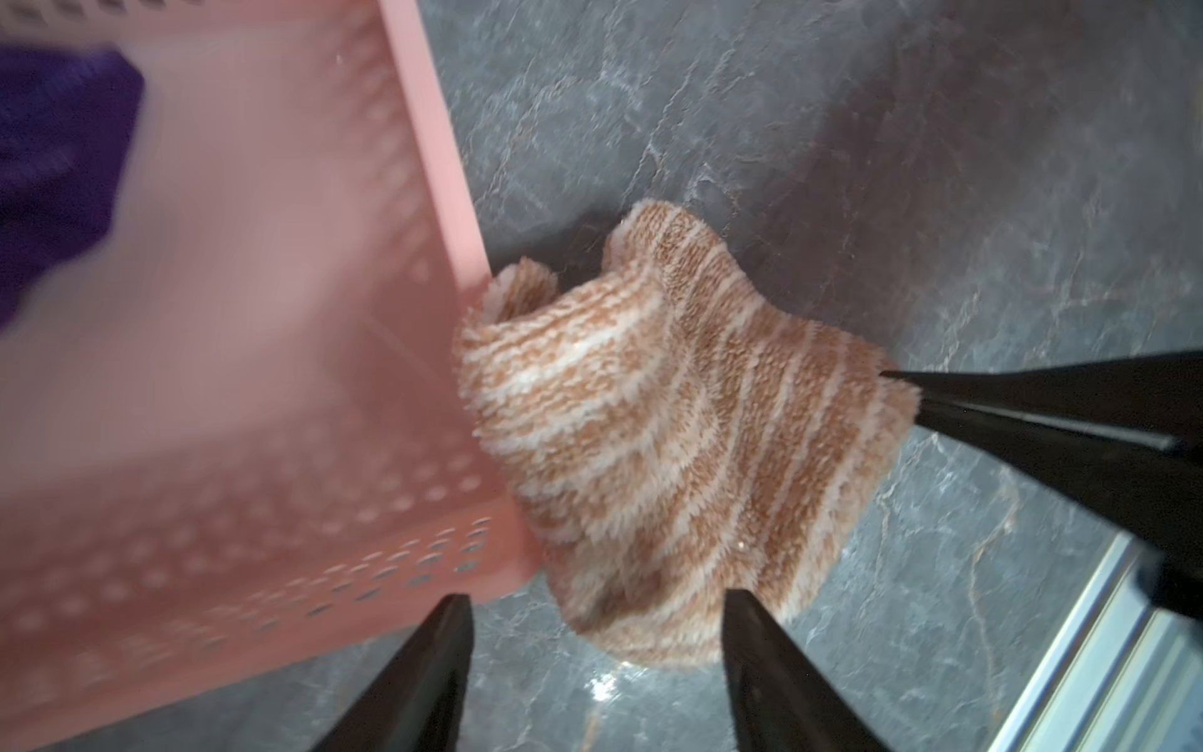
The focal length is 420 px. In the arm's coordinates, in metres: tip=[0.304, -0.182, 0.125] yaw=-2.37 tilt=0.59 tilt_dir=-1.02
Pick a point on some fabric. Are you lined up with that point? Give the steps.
Fabric: pixel (695, 427)
Where the gripper would land: (584, 568)
Gap right in the image ≈ 0.039 m
Gap up in the image ≈ 0.037 m
Image right, in the arm's axes = (cos(yaw), sin(yaw)) = (cos(-2.37), sin(-2.37)) = (-0.717, -0.697)
Image up, in the arm's axes = (-sin(yaw), cos(yaw)) = (0.697, -0.717)
Move = gap right · image right + gap up · image up = 0.039 · (-0.717, -0.697) + 0.037 · (0.697, -0.717) = (-0.002, -0.054) m
New position = tip + move = (0.304, -0.182) + (-0.002, -0.054) = (0.302, -0.236) m
Length of the move = √((-0.002)² + (-0.054)²) = 0.054 m
Lined up (within 0.02 m)? 0.054 ≥ 0.02, so no
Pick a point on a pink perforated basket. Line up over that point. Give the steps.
Pink perforated basket: pixel (252, 492)
Where the gripper would land: (584, 568)
Gap right in the image ≈ -0.137 m
Gap up in the image ≈ 0.011 m
Image right, in the arm's axes = (cos(yaw), sin(yaw)) = (cos(-2.37), sin(-2.37)) = (-0.717, -0.697)
Image up, in the arm's axes = (-sin(yaw), cos(yaw)) = (0.697, -0.717)
Move = gap right · image right + gap up · image up = -0.137 · (-0.717, -0.697) + 0.011 · (0.697, -0.717) = (0.106, 0.088) m
New position = tip + move = (0.304, -0.182) + (0.106, 0.088) = (0.410, -0.094) m
Length of the move = √(0.106² + 0.088²) = 0.138 m
Already lined up (within 0.02 m)? 0.138 ≥ 0.02, so no
